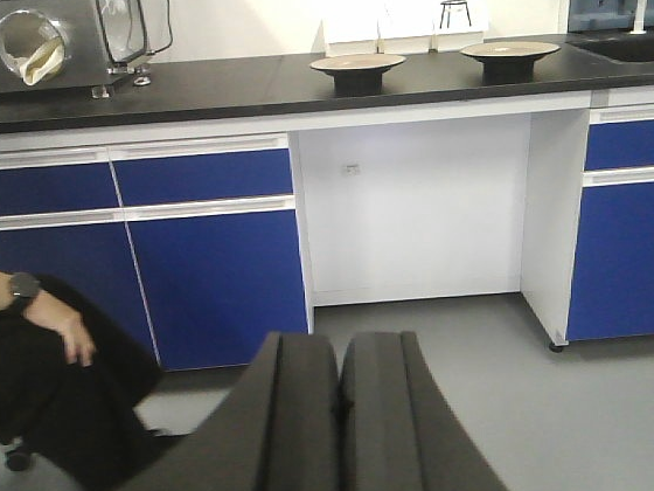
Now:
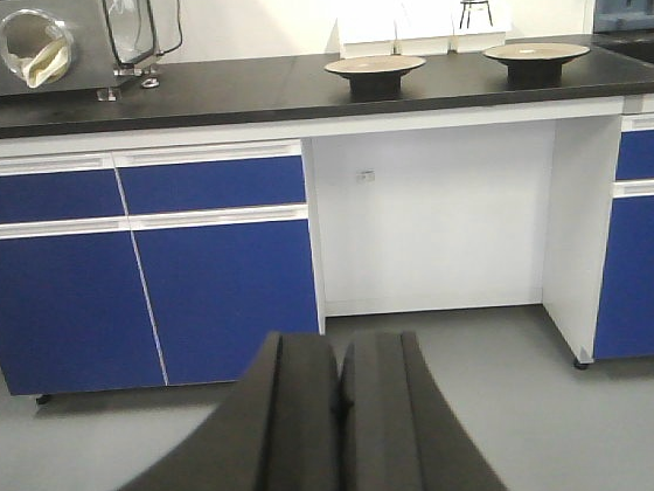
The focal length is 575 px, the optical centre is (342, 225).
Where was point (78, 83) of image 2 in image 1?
[73, 81]
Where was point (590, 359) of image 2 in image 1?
[564, 342]
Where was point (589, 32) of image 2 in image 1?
[563, 31]
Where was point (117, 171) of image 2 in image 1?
[112, 164]
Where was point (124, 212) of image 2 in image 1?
[119, 203]
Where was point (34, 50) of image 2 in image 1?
[30, 50]
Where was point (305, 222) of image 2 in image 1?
[293, 212]
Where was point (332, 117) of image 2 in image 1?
[317, 111]
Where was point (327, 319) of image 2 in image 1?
[315, 309]
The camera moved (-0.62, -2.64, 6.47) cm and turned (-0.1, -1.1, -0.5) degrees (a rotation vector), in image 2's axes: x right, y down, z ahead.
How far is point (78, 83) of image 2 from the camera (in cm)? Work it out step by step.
Same point in image 1: (73, 81)
Lens distortion: small
Corrected for the turn = (73, 81) rotated by (0.1, 1.1, 0.5) degrees = (87, 79)
Parallax in x = 87 − 78 = 9 px, too small to triangulate
Depth by eye ≈ 130.7 cm
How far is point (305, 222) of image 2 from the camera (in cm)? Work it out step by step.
Same point in image 1: (293, 212)
Lens distortion: small
Corrected for the turn = (293, 212) rotated by (0.1, 1.1, 0.5) degrees = (304, 211)
Parallax in y = 211 − 222 = -11 px
Pixels from centre = 211 − 225 = -14 px
Depth = (focal length × move down − pixels from centre × move ahead) / parallax = (575 × (-2.64) − (-14) × 6.47) / (-11) = (-1518 − (-90.58)) / (-11) = -1427.42 / (-11) = 129.8 cm
